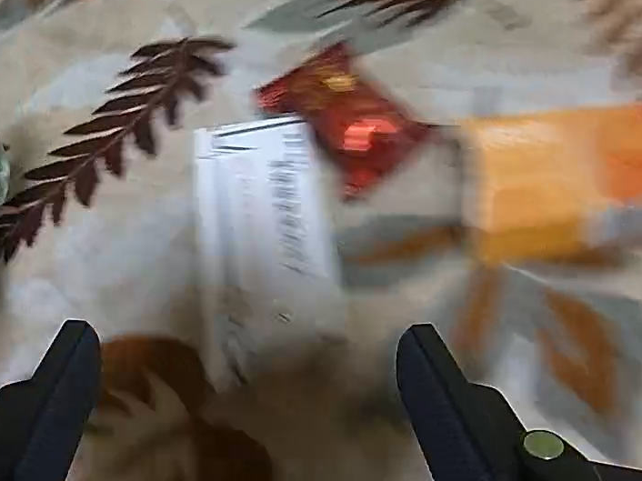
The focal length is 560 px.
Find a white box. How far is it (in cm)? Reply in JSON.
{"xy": [258, 213], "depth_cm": 22.5}
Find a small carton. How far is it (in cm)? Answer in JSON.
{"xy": [576, 185], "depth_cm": 18.3}
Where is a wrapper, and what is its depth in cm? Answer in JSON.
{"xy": [349, 122], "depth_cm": 22.5}
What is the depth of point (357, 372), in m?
0.19
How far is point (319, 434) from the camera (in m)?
0.18
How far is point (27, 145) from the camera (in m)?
0.29
